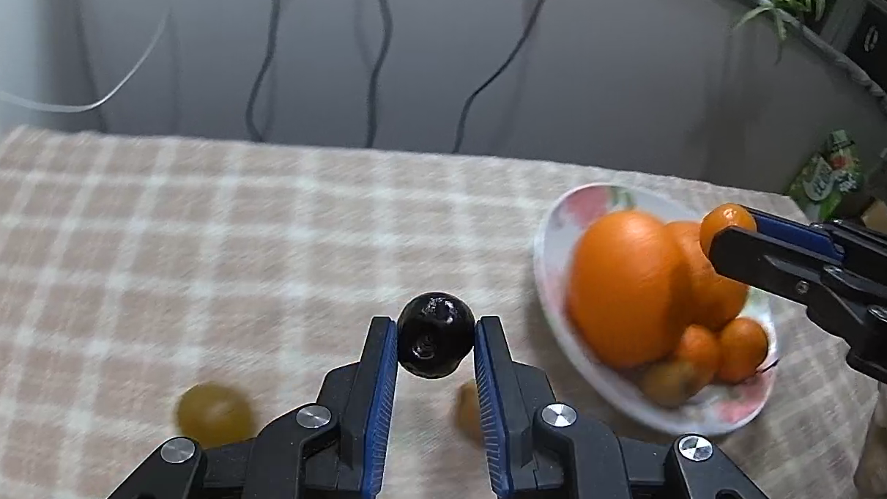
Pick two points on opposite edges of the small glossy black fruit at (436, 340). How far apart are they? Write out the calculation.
Real span: about 2.5 cm
Opposite edges: (436, 292), (436, 379)
Apparent span = 379 - 292 = 87 px
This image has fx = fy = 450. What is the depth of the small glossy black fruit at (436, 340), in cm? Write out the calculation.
Depth = focal length * real span / apparent span = 450 * 2.5 / 87 = 12.9 cm
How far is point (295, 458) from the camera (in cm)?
6.7
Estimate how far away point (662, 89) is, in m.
0.528
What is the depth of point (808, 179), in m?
0.684
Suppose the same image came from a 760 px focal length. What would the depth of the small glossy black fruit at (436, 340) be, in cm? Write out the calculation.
Depth = focal length * real span / apparent span = 760 * 2.5 / 87 = 21.8 cm
